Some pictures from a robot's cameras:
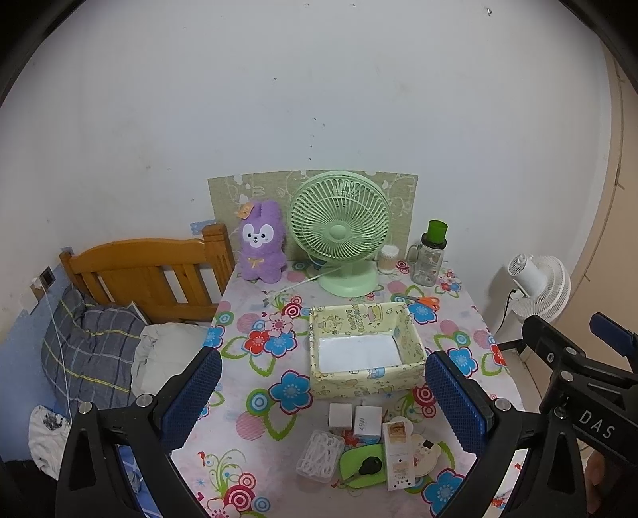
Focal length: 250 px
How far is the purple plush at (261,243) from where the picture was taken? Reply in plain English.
632 mm.
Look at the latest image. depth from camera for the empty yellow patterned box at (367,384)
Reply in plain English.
Somewhere near 377 mm.
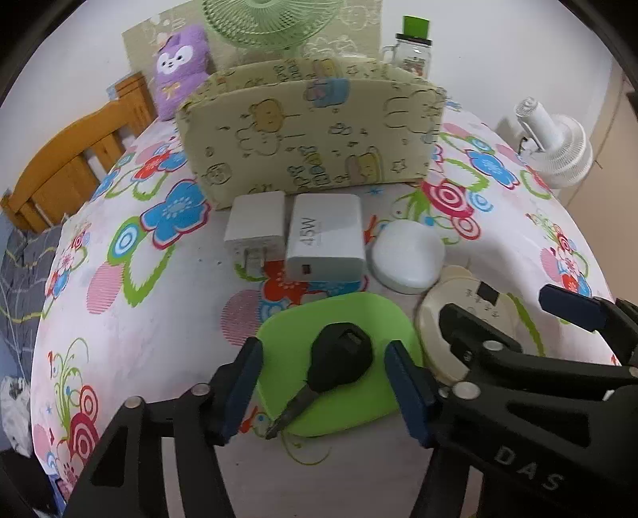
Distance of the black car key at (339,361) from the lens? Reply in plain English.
Estimated at 115 mm.
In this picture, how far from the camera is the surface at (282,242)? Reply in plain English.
The depth is 151 mm.
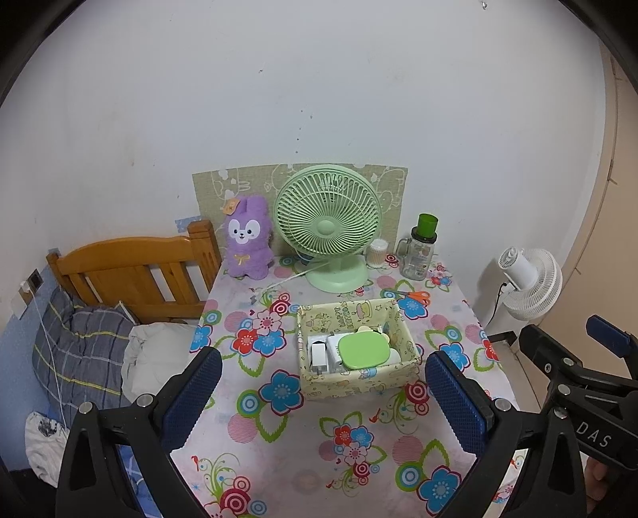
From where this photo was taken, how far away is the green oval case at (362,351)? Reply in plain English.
It's 412 mm away.
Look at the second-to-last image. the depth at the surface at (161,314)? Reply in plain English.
Maybe 145 mm.
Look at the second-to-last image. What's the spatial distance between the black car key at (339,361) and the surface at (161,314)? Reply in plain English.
Straight line: 127 mm.
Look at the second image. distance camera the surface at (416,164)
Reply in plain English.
Roughly 185 mm from the viewpoint.
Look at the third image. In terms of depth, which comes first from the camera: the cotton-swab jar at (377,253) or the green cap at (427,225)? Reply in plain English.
Pretty sure it's the green cap.
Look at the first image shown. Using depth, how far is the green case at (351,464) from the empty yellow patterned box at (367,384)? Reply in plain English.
It comes to 142 mm.
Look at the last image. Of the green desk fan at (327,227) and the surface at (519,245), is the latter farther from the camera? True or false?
true
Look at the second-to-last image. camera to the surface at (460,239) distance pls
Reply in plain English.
Close to 173 mm.
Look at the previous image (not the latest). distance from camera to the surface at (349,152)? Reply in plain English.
About 165 mm.
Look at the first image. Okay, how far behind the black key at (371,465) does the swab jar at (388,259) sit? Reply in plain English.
Roughly 384 mm farther from the camera.
